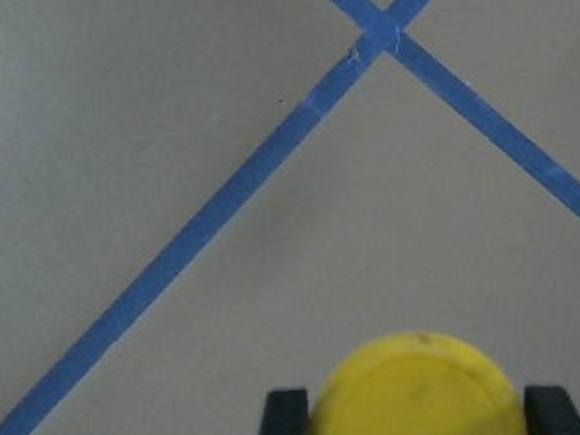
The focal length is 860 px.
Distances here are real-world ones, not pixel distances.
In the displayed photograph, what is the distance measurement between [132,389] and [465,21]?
178 mm

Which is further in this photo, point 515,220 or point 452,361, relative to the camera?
point 515,220

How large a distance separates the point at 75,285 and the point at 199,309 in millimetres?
45

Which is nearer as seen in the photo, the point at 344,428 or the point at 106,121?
the point at 344,428

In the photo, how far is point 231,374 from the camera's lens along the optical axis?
31.1 centimetres

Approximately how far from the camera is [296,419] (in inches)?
5.91

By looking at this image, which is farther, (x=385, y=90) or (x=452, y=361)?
(x=385, y=90)

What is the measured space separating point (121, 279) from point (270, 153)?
6.9 cm

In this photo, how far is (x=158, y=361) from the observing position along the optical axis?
0.31 metres

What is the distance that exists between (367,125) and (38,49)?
12.4 centimetres

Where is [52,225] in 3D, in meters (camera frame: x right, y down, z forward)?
(-0.084, 0.003, 0.316)

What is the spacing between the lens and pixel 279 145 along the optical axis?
31.5cm

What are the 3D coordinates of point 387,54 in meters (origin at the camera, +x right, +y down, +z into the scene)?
(0.036, -0.060, 0.315)

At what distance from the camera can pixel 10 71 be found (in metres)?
0.32

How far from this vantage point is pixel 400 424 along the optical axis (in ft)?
0.48

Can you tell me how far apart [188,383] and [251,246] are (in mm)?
52

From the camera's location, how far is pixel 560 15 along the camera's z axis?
31.3 centimetres

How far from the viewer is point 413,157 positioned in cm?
31.3

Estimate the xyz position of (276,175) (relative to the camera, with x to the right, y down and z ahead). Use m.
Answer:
(-0.005, -0.015, 0.314)

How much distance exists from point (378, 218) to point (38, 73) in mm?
135

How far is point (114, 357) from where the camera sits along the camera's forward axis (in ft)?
1.03
